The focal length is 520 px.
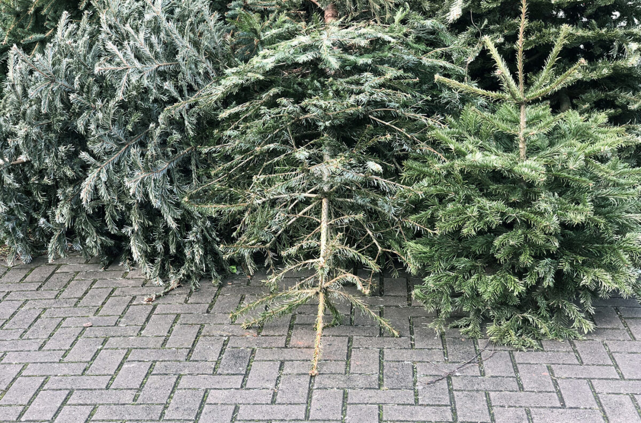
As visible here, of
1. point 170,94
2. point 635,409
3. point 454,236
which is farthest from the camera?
point 170,94

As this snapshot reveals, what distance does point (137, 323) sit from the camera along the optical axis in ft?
11.2

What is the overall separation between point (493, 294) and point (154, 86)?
265cm

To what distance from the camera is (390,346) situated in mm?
3105

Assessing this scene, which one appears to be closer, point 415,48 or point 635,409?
point 635,409

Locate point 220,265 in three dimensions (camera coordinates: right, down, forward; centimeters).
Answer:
(-77, 42, 404)

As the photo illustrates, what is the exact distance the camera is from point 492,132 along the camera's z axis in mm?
3291

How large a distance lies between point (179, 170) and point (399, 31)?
189cm

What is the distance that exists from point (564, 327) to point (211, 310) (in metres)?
2.25

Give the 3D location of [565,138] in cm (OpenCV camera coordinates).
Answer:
(152, -46, 324)

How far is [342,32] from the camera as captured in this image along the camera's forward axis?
351 centimetres

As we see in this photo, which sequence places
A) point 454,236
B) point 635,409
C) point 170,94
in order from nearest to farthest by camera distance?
point 635,409
point 454,236
point 170,94

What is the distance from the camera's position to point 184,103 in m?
3.61

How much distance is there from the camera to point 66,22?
4.42 m

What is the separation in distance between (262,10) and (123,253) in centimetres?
238

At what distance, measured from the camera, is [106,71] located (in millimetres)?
3684

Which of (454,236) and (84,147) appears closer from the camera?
(454,236)

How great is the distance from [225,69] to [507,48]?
2.21 m

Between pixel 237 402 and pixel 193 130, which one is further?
pixel 193 130

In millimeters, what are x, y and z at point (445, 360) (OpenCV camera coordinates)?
(712, 846, 2971)

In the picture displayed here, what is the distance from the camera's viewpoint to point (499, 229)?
10.2 ft

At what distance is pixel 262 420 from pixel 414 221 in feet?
4.81

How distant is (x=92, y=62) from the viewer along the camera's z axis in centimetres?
384
